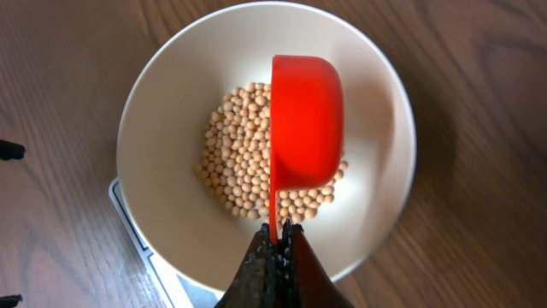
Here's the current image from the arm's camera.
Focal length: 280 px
What distance separates point (133, 176) from the camera? Roughly is fine. about 167 mm
Checking: how far is point (317, 194) from my camera right now? Roughly is fine. about 202 mm
Estimate how far from the lens point (381, 168) is. Roughly is fine. about 166 mm
